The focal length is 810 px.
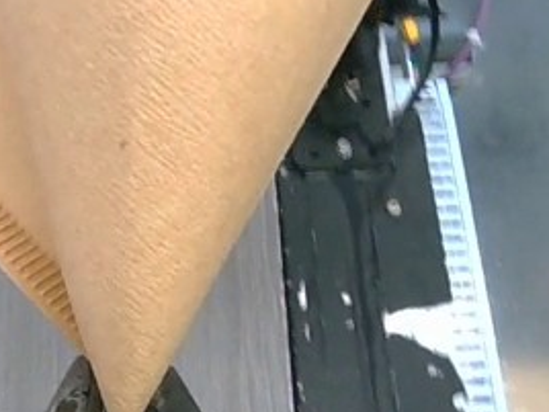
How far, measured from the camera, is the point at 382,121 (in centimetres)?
59.0

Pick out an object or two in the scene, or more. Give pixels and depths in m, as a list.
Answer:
- coffee filter (142, 91): 0.090 m

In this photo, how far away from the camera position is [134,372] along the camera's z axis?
0.098 m

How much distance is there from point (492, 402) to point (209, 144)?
463 mm

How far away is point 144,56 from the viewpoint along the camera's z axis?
0.089m

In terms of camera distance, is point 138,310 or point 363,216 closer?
point 138,310

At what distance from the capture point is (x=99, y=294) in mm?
96

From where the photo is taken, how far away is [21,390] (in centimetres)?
48.7

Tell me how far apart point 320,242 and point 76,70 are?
468 millimetres

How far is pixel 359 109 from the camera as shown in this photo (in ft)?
1.935

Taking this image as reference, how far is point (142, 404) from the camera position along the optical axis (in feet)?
0.330

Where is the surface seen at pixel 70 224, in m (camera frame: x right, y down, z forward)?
(-0.025, 0.002, 0.097)

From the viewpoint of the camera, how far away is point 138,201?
93 mm

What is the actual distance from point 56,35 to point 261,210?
47.2cm

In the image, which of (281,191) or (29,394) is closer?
(29,394)

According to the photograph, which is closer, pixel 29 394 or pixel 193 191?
pixel 193 191

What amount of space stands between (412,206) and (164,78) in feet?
1.616

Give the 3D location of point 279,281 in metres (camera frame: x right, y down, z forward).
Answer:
(0.002, 0.051, 0.539)
